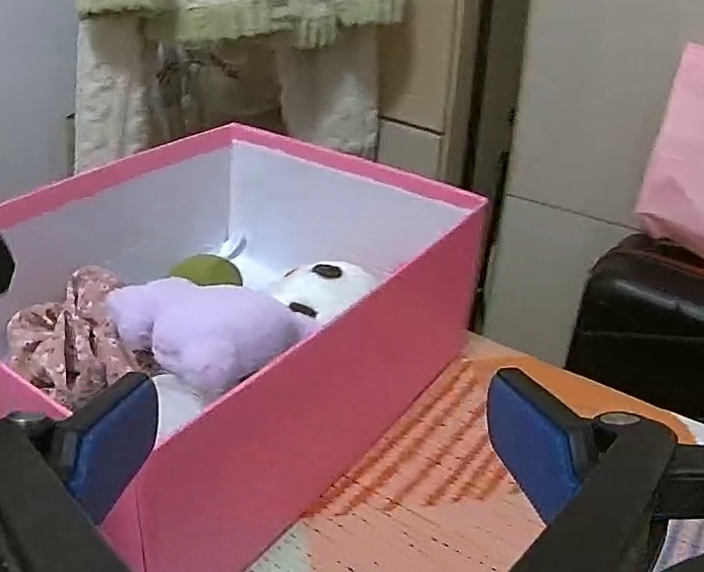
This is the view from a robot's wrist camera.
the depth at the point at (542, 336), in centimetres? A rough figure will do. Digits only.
124
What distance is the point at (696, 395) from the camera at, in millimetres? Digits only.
873
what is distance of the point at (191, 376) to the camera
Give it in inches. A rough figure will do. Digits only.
12
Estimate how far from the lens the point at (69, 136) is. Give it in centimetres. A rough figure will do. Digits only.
152
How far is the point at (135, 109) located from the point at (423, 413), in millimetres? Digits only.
783
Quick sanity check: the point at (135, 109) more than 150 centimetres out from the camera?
No.
